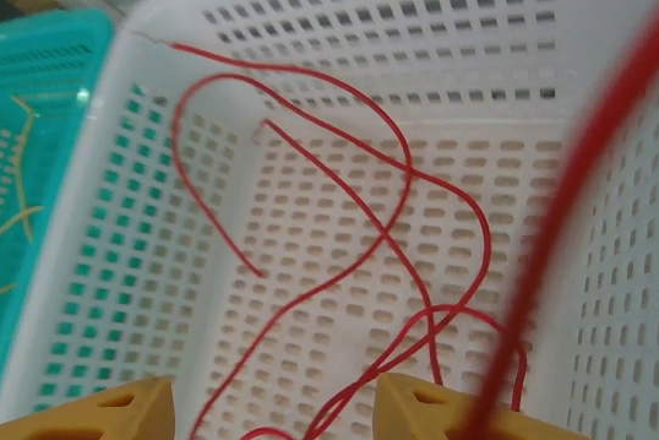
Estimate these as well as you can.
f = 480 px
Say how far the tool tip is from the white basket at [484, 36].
18.5 centimetres

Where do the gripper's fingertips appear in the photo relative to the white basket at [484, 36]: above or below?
below

